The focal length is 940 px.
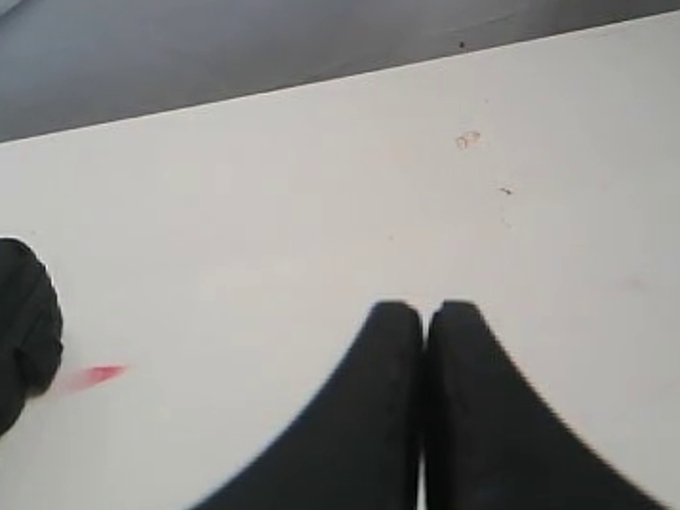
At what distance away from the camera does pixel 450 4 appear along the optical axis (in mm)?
922

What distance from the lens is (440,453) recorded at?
0.315 ft

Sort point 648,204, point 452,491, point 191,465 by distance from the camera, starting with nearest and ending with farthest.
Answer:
point 452,491 → point 191,465 → point 648,204

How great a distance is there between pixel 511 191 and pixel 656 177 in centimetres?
7.9

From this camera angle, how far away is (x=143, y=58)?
957 millimetres

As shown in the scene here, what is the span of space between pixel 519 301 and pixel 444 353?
34.9 cm

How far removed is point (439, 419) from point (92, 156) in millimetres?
611

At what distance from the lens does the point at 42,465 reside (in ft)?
1.41

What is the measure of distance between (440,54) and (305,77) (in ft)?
0.47

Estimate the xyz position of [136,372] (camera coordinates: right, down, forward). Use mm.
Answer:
(-96, 55, 466)

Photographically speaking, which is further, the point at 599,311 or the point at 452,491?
the point at 599,311

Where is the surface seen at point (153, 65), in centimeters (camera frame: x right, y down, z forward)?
(-19.0, -19.4, 96.2)

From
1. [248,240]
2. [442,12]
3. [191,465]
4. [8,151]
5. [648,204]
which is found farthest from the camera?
[442,12]

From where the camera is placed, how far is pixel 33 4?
924 mm

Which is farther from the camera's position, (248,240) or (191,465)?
(248,240)

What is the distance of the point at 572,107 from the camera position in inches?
22.96

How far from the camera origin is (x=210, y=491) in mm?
392

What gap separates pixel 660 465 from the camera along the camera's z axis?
1.146 feet

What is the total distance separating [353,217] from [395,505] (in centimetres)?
46.4

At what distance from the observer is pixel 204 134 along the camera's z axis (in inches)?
26.27

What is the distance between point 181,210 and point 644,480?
1.095ft

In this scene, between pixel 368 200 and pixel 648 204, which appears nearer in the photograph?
pixel 648 204

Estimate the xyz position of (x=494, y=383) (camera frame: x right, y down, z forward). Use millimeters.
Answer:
(15, 13, 94)
